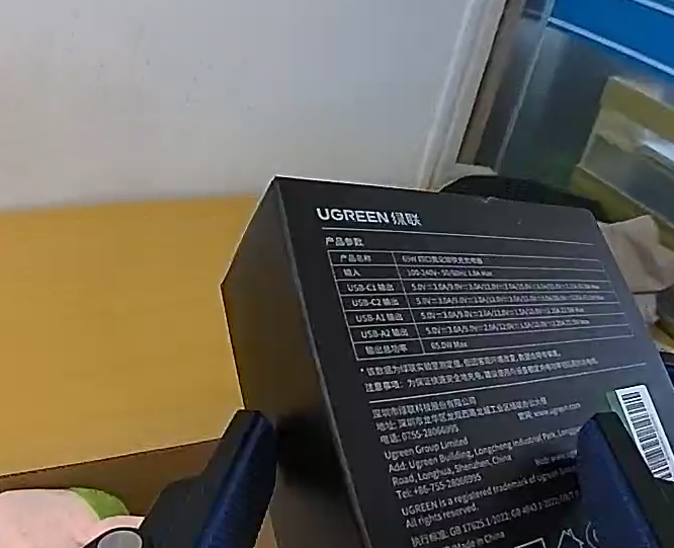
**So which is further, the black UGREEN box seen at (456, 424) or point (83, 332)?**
Point (83, 332)

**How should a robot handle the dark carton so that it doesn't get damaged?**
Grip it firmly by its sides without squeezing hard enough to crush the cardboard.

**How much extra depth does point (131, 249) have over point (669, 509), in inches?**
About 25.4 inches

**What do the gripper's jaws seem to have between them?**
A black UGREEN box with printed product details is between the jaws.

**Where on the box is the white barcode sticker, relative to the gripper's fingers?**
Next to the right finger

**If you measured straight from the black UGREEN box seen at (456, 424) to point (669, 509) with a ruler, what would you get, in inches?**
About 1.7 inches

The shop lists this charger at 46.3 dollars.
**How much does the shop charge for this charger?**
46.3 dollars

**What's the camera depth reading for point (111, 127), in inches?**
About 29.0 inches

